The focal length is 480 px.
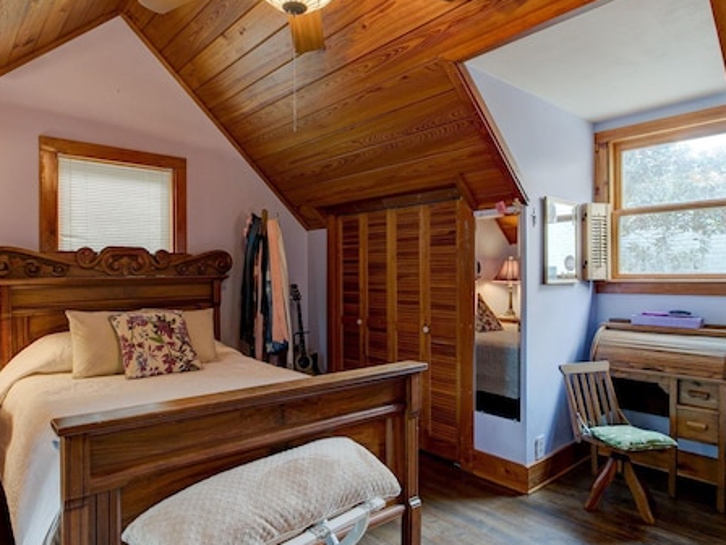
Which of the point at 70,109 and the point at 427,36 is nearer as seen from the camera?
the point at 427,36

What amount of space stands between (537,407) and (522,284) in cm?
78

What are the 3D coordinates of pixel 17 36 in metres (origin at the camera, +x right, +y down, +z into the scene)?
(-1.90, -1.30, 2.42)

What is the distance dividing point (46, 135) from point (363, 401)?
2.66m

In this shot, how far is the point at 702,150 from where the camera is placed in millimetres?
3444

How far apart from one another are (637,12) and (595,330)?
2195 mm

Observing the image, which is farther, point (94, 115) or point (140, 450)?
point (94, 115)

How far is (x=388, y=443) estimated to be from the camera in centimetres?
232

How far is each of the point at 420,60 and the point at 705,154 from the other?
217cm

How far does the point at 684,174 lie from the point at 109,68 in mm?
4003

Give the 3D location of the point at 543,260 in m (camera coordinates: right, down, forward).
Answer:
(1.13, -0.08, 3.21)

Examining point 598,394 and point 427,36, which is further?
point 598,394

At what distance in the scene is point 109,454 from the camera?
1.44 m

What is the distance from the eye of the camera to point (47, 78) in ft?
9.60

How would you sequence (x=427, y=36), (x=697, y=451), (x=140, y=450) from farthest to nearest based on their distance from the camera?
(x=697, y=451) → (x=427, y=36) → (x=140, y=450)

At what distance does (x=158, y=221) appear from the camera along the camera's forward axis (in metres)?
3.48

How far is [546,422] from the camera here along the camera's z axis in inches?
127

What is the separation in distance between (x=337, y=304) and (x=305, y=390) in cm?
230

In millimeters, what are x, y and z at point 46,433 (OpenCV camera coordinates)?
(-1248, 635, 1737)

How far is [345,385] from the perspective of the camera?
2048 millimetres

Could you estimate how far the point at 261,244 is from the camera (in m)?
3.82

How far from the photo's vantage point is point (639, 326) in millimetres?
3468

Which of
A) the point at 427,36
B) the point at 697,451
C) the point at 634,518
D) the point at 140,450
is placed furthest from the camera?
the point at 697,451
